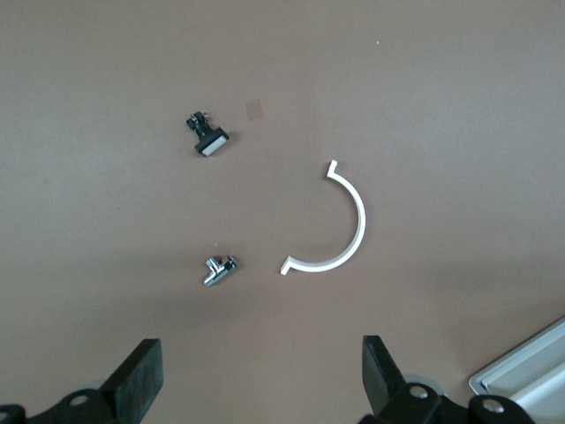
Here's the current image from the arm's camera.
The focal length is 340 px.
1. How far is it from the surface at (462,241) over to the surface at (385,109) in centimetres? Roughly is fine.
24
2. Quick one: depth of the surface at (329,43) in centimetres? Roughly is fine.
53
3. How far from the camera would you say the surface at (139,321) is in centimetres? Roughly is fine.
58
